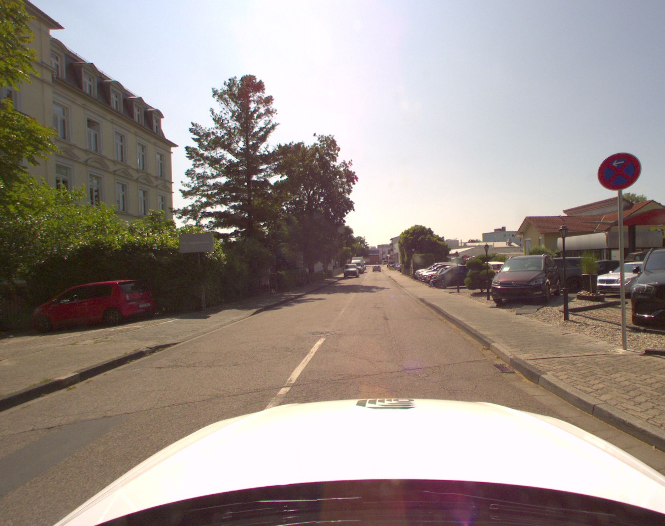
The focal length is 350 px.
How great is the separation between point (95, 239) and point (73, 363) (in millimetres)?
9975

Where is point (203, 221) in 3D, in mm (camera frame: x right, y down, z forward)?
(-9169, -3011, 27396)

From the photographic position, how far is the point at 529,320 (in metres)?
8.37

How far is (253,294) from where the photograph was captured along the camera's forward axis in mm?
21497

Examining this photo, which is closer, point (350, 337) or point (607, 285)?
point (350, 337)

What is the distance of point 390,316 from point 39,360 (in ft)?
26.1

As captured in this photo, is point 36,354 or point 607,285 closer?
point 36,354

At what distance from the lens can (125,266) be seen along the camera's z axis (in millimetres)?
14695

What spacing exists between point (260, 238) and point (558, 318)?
61.2ft

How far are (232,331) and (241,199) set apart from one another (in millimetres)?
18194

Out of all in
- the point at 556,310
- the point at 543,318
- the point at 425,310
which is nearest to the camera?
the point at 543,318

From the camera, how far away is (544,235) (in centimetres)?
3792

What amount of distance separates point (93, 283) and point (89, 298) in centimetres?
51

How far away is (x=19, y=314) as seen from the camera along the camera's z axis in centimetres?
1868

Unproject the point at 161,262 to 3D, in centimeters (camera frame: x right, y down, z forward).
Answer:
(-635, -2, 1445)

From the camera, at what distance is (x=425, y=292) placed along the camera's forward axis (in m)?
20.5

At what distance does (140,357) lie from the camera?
23.1 feet

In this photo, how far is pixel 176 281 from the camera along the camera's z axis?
14400 millimetres

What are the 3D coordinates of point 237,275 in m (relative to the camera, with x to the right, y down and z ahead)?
(-4.36, 0.60, 17.49)

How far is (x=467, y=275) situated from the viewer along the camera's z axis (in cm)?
1615

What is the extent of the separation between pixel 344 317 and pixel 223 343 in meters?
4.16

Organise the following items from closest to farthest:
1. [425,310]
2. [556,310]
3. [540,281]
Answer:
[556,310]
[540,281]
[425,310]
